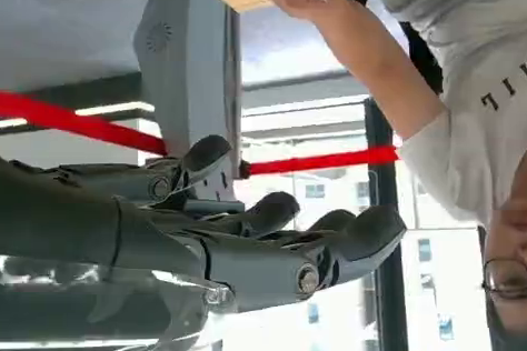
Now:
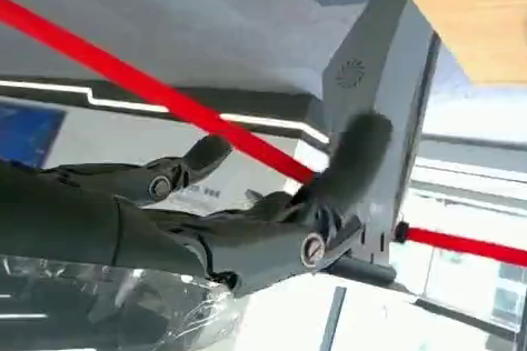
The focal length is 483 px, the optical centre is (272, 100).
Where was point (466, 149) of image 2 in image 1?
[295, 89]
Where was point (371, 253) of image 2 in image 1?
[216, 192]
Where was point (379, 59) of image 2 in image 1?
[182, 17]
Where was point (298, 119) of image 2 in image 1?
[134, 99]
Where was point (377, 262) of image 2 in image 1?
[224, 199]
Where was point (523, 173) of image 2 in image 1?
[343, 97]
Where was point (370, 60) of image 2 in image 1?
[174, 20]
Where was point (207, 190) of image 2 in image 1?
hidden
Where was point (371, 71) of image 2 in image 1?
[178, 30]
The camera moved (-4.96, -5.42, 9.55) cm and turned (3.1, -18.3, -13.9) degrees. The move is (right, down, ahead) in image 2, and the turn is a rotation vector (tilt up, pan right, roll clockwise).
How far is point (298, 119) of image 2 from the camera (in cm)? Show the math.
Match in image 1: (134, 99)
Lens distortion: small
With the camera's turn undone = (134, 99) rotated by (-3.1, 18.3, 13.9) degrees = (291, 111)
Parallax in y = 111 - 119 = -8 px, too small to triangulate
Depth by eye ≈ 326.8 cm
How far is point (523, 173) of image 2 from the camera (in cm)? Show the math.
Match in image 1: (343, 97)
Lens distortion: small
With the camera's turn undone = (343, 97) rotated by (-3.1, 18.3, 13.9) degrees = (508, 163)
Parallax in x = 508 - 523 = -15 px
Pixels from centre = 508 - 272 = 236 px
Depth = (focal length · move right - pixels from centre · move ahead) / parallax = (483 · (-4.96) - 236 · 9.55) / (-15) = (-2395.68 - 2253.8) / (-15) = -4649.48 / (-15) = 310.0 cm
